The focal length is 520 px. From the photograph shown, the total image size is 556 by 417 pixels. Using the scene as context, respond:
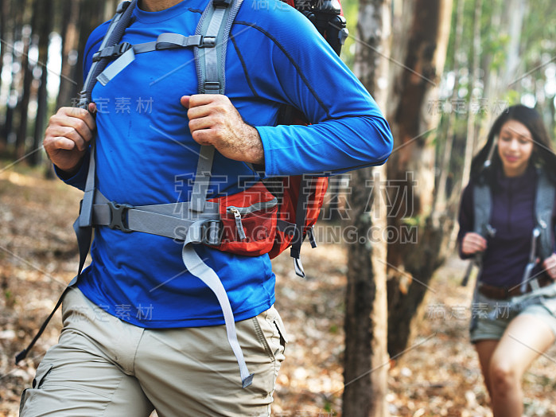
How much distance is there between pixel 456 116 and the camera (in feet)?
25.1

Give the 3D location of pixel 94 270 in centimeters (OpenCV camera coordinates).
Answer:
(-65, 22, 189)

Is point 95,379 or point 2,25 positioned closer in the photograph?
point 95,379

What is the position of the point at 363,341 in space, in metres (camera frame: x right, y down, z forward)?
(0.61, 0.94, 3.70)

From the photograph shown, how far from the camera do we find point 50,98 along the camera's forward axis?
150 feet

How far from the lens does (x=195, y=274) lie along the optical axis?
1.62 metres

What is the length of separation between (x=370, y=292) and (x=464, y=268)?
1236cm

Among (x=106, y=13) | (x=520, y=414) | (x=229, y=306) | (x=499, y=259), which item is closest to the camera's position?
(x=229, y=306)

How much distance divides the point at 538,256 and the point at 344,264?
8529 millimetres

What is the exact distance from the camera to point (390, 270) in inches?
225

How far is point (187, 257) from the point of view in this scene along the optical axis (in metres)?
1.65

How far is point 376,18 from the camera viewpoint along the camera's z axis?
387 cm

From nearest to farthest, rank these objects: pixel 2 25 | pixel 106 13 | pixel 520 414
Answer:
pixel 520 414, pixel 106 13, pixel 2 25

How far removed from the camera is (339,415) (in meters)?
4.69

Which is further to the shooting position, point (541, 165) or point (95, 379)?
point (541, 165)

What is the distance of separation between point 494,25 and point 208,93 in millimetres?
14747

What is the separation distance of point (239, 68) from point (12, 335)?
13.5 ft

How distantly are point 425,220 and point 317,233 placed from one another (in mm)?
3784

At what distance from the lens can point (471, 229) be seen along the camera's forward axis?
14.1 feet

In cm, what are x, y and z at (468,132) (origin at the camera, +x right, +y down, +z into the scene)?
(227, -91, 619)

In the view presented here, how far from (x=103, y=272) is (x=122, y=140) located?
1.50ft

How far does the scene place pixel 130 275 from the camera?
1733mm
